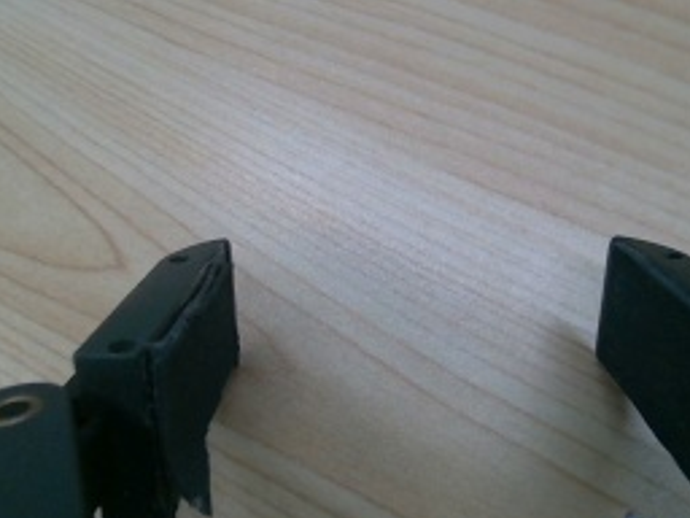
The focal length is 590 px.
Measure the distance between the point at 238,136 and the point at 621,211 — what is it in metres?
0.09

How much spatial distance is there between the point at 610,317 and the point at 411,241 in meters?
0.04

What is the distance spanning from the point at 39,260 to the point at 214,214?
35 mm

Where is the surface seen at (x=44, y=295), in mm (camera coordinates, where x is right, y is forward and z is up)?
(-57, 115, -7)

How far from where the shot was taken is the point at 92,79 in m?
0.14

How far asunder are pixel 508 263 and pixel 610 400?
0.104ft

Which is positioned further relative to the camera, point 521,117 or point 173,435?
point 521,117

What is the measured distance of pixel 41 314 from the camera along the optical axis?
11.3 cm

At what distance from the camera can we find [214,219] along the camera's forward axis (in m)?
0.12

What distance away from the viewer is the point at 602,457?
9.9 centimetres

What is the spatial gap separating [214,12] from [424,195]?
0.08 meters

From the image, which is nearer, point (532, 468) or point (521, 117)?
point (532, 468)

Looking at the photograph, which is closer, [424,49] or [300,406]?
[300,406]

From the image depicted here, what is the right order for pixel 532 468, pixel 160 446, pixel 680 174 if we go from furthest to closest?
1. pixel 680 174
2. pixel 532 468
3. pixel 160 446

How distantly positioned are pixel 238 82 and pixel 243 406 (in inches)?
3.10

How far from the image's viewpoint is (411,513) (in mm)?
94

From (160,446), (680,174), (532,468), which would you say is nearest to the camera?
(160,446)

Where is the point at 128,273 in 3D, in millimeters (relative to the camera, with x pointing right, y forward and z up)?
(-42, 116, -3)

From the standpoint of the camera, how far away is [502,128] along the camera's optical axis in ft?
0.44

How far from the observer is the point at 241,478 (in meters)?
0.10

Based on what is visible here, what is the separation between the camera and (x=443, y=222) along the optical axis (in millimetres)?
122

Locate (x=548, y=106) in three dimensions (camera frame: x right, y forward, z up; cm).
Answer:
(4.9, 13.7, 3.6)

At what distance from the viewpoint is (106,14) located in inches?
6.09
